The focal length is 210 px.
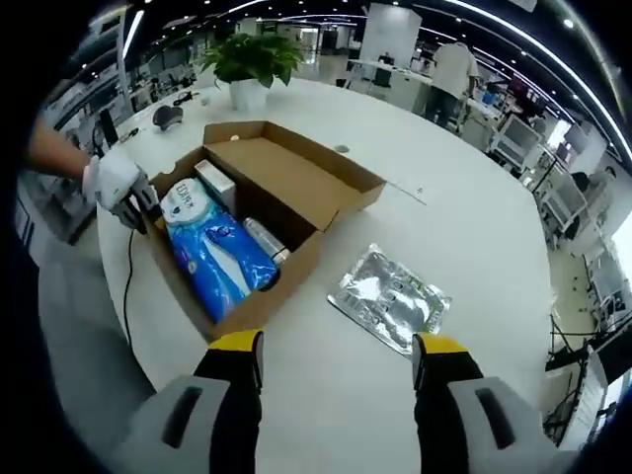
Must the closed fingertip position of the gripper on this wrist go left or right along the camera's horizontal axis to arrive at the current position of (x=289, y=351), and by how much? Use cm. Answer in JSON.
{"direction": "left", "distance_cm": 6.1}

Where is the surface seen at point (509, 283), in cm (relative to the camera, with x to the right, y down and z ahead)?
(37.0, 8.8, 31.1)

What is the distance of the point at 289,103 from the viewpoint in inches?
25.84

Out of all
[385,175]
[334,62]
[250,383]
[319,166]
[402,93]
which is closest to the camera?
[250,383]

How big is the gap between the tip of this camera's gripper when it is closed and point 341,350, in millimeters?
125

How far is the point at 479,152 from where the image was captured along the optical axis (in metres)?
0.68

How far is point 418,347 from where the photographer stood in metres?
0.09

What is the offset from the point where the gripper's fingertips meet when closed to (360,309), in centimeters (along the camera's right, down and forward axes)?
(2.7, 3.3, 13.2)

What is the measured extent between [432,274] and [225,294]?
29.2 cm

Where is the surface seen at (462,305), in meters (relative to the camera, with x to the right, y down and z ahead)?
(0.210, 0.103, 0.276)

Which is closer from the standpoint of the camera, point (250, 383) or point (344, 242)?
point (250, 383)

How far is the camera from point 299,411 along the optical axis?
178mm

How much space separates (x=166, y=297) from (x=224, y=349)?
9.51 inches

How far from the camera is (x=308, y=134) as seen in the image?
503 mm

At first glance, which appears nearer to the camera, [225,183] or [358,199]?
[358,199]

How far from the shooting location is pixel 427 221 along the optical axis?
1.210 ft

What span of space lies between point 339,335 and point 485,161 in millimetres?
866

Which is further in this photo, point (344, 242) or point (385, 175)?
point (385, 175)

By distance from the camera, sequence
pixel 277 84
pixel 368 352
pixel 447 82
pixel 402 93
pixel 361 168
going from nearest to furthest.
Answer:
pixel 368 352 → pixel 361 168 → pixel 277 84 → pixel 447 82 → pixel 402 93

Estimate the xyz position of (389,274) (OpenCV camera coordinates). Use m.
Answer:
(0.085, 0.047, 0.295)

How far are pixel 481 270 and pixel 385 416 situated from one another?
305 mm

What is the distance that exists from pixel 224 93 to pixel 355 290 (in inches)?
43.66

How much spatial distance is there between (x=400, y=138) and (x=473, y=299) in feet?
1.67

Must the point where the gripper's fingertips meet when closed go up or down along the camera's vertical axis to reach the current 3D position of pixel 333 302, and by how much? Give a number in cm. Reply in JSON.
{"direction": "down", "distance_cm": 2.3}

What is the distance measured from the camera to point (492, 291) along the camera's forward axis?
296 mm

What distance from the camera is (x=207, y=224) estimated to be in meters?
0.24

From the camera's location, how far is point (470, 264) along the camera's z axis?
1.066 feet
